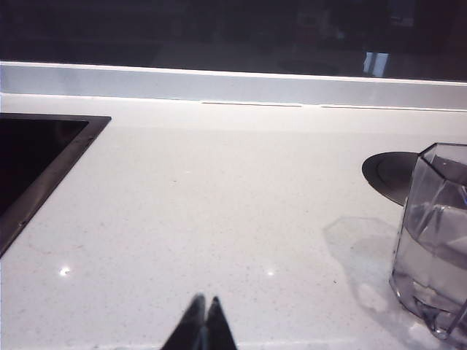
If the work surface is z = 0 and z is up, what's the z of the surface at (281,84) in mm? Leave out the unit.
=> 39
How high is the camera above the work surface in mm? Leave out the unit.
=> 185
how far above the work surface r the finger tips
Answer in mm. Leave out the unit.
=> 106
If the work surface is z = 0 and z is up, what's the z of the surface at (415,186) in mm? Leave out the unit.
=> 86
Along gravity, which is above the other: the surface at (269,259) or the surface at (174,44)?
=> surface at (174,44)
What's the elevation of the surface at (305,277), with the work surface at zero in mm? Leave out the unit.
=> 0
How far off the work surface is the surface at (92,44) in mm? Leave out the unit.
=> 92
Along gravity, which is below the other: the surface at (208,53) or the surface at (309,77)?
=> surface at (309,77)
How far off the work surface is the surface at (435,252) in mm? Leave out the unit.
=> 61
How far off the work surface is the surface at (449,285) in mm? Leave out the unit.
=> 48
